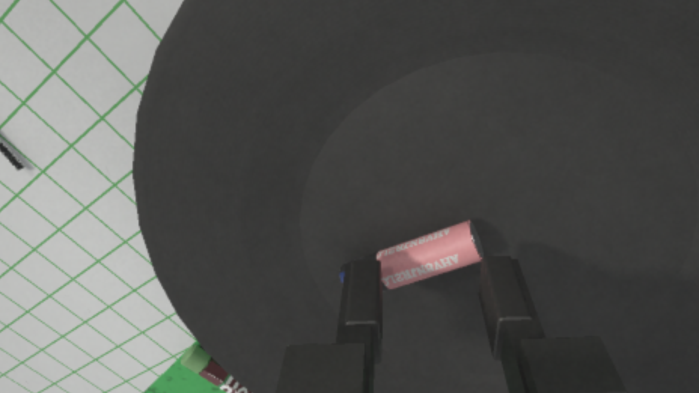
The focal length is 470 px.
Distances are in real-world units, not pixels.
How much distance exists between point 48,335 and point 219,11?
0.194m

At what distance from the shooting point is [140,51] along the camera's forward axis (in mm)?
155

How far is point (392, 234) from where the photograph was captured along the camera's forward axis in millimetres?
167

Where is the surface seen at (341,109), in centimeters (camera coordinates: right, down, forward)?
(-0.2, -2.7, 14.6)

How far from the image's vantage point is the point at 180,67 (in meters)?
0.134

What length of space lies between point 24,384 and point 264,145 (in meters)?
0.216

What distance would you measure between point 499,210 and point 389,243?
0.135ft

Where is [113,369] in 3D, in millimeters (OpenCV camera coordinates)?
(-117, 87, 244)

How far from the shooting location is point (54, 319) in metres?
0.230

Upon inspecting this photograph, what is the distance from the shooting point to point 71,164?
0.182 meters

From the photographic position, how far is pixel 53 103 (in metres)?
0.170

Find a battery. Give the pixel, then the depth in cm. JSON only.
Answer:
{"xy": [427, 255], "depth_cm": 15.4}

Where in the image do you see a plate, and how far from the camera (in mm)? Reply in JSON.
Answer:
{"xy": [535, 127], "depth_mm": 139}

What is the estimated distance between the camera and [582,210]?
5.89 inches

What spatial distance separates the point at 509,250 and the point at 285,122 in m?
0.089

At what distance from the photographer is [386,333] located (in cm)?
19.4

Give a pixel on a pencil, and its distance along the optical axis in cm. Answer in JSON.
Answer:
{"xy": [223, 380], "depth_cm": 21.9}
